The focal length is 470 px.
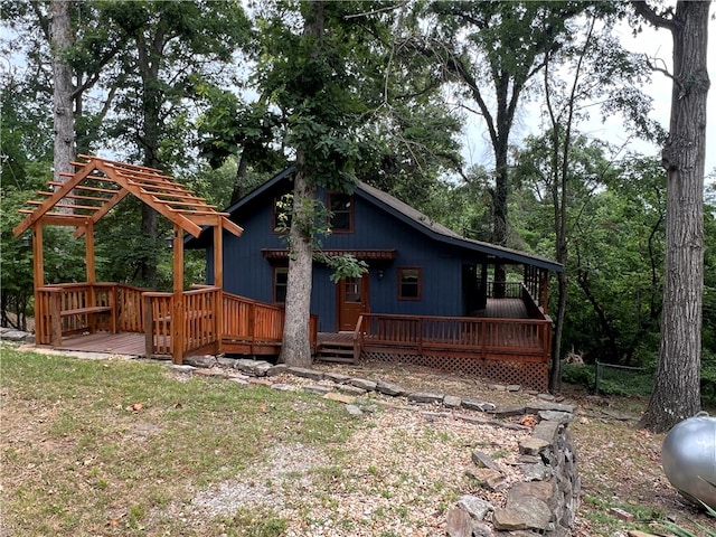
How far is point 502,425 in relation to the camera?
5723 mm

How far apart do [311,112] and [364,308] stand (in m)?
6.47

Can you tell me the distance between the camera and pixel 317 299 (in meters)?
14.0

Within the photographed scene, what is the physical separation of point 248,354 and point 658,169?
12.2m

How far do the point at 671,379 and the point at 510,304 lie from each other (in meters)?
11.2

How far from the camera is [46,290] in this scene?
7.87m

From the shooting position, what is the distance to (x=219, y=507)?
358 cm

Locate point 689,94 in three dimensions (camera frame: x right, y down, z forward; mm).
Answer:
(5889, -3088, 8391)

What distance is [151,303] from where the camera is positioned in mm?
7301

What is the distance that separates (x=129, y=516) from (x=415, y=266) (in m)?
10.4

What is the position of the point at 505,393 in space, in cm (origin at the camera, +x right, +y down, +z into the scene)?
(293, 248, 940)

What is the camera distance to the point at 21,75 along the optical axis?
1675 centimetres

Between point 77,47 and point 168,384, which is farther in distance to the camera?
point 77,47

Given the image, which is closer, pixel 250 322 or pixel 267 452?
pixel 267 452

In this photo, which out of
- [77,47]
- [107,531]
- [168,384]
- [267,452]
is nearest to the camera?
[107,531]

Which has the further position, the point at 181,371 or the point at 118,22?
the point at 118,22

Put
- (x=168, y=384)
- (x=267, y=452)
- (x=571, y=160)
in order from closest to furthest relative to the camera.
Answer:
(x=267, y=452), (x=168, y=384), (x=571, y=160)

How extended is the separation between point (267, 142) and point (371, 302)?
236 inches

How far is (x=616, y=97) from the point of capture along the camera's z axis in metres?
12.6

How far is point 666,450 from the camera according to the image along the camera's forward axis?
17.3 ft

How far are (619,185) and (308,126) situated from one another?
1057cm

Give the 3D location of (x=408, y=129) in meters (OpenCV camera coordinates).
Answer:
(1.13, -3.09, 10.50)

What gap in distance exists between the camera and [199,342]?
7.81 m
